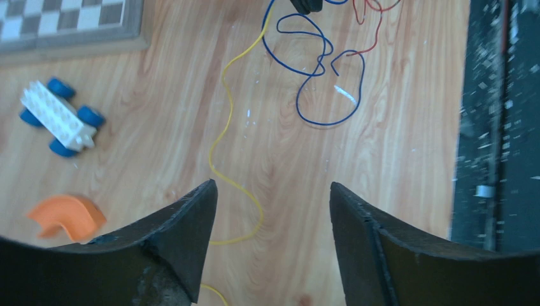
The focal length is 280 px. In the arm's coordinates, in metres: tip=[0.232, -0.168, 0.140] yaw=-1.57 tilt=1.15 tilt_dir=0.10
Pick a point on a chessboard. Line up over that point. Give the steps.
Chessboard: pixel (51, 29)
Spot straight below the gripper: (298, 205)
Offset right in the image ≈ -0.312 m
Offset up in the image ≈ 0.219 m
Image right, in the arm's axes = (cos(yaw), sin(yaw)) = (cos(-1.57), sin(-1.57)) = (0.001, -1.000)
Image up, in the arm's axes = (-sin(yaw), cos(yaw)) = (1.000, 0.001)
Move = offset right × image right + offset up × image up = -0.312 × (0.001, -1.000) + 0.219 × (1.000, 0.001) = (0.219, 0.312) m
Target = tip + move = (0.232, -0.168) + (0.219, 0.312) = (0.451, 0.144) m
Length of the move = √(0.219² + 0.312²) = 0.381 m
Lined up to begin with (within 0.02 m)? 0.381 ≥ 0.02, so no
